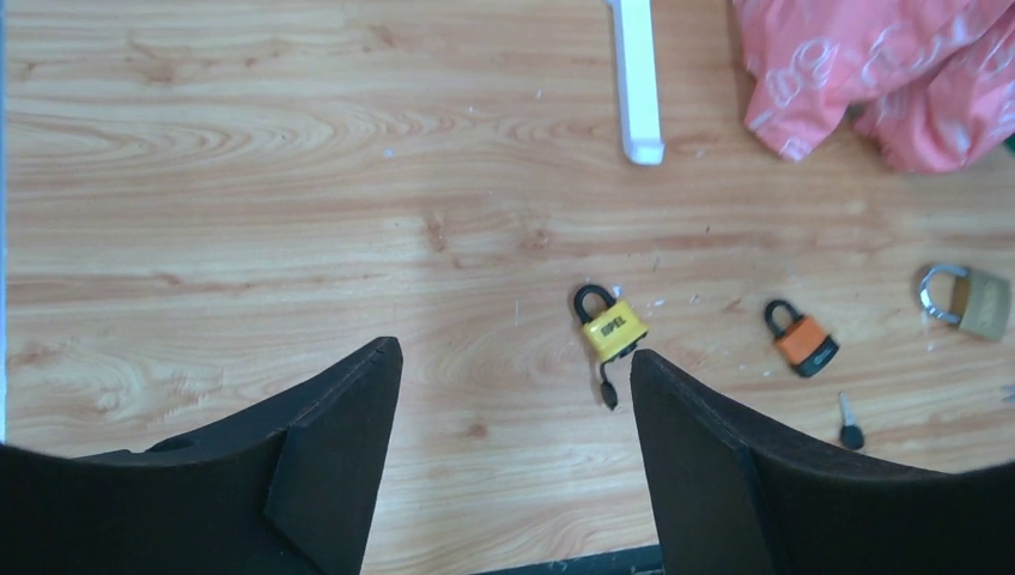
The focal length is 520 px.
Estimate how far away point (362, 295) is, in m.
0.428
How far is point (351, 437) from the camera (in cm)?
10.9
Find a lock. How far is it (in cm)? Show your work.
Position in the image: (808, 347)
Edges: (767, 305), (824, 366)
Span in the image = sqrt((824 - 767)^2 + (366 - 305)^2) = 83 px
Real span ≈ 7.4 cm
Distance = focal length * real span / span in the image = 520 * 7.4 / 83 = 46.4 cm
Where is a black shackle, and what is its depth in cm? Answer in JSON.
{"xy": [597, 290], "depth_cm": 45.5}
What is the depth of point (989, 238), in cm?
54.5
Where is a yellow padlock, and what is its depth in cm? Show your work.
Position in the image: (614, 332)
Edges: (594, 348), (646, 331)
Span in the image = sqrt((646 - 594)^2 + (348 - 331)^2) = 55 px
Real span ≈ 4.7 cm
Distance = focal length * real span / span in the image = 520 * 4.7 / 55 = 44.4 cm
